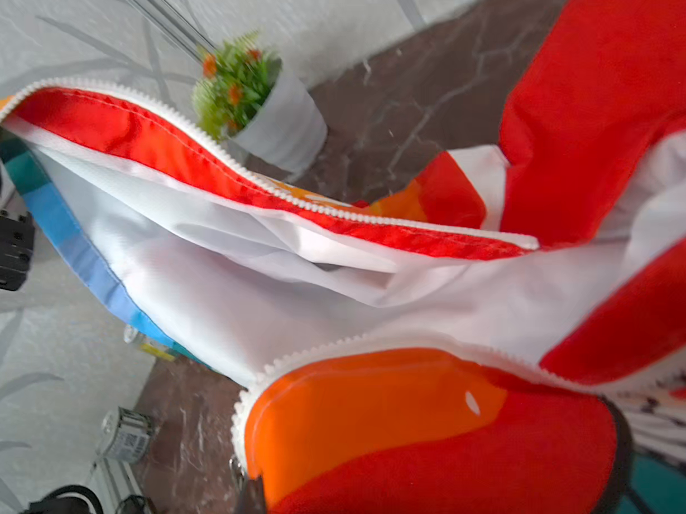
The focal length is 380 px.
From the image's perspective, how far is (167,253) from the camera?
0.206 metres

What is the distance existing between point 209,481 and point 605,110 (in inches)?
19.26

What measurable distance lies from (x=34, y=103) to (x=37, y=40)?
590 mm

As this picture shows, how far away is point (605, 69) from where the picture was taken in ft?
1.002

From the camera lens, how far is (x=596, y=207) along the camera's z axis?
26.5cm

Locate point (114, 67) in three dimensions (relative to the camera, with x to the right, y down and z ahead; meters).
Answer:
(-0.433, -0.337, 0.658)

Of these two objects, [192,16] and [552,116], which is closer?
[552,116]

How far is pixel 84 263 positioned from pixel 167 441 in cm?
41.4

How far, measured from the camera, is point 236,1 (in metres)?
0.649

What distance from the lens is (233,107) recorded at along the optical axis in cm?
52.9

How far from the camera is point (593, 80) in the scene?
1.007ft

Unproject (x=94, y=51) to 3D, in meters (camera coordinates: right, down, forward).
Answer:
(-0.456, -0.356, 0.633)

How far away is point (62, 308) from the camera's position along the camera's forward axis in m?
0.606

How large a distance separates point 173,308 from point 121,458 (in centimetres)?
50.0

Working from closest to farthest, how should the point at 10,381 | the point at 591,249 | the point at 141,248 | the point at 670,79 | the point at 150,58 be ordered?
the point at 141,248
the point at 591,249
the point at 670,79
the point at 10,381
the point at 150,58

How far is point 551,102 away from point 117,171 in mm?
300

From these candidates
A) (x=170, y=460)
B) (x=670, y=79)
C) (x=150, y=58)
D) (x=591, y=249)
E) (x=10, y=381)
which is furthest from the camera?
(x=150, y=58)

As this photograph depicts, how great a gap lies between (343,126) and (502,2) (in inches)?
8.51

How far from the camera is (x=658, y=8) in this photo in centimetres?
30.2

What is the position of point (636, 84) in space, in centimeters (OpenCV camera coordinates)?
(17.8, -10.0, 29.2)

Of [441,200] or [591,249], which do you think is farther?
[441,200]

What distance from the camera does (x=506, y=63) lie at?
1.399ft

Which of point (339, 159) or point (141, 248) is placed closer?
point (141, 248)
